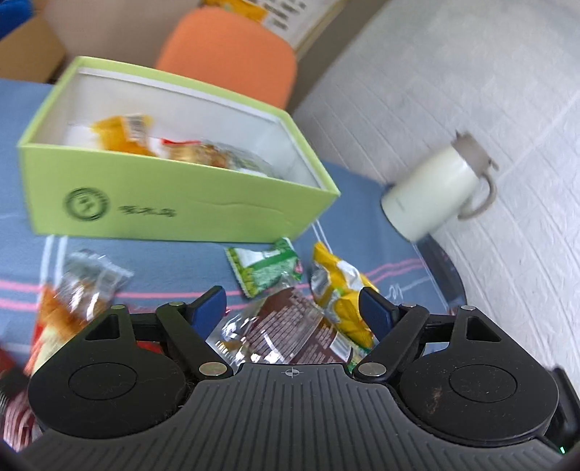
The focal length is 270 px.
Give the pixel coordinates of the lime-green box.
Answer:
(174, 210)

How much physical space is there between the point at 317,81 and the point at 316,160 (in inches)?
35.20

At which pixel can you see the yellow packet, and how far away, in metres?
(340, 290), 0.249 metres

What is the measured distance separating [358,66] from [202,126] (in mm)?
788

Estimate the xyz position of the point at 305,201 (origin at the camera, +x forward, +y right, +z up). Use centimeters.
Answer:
(26.1, 0.9, 2.6)

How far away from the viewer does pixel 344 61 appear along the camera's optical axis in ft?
2.968

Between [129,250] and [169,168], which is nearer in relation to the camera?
[169,168]

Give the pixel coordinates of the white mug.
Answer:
(435, 188)

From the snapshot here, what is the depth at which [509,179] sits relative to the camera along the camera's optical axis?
46.5cm

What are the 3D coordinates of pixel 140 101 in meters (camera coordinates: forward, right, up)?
(0.243, -0.175, 0.143)

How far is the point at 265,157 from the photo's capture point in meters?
0.370

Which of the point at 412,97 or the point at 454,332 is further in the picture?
the point at 412,97

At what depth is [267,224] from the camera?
0.269m

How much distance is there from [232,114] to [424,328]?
12.67 inches

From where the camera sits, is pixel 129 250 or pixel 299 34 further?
pixel 299 34

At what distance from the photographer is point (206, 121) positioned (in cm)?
31.1

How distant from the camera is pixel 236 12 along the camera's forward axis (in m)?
0.670

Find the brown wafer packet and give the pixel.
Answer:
(290, 326)

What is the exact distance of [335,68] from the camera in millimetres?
945

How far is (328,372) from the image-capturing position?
0.061 metres

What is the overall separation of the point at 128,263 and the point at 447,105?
2.516 feet
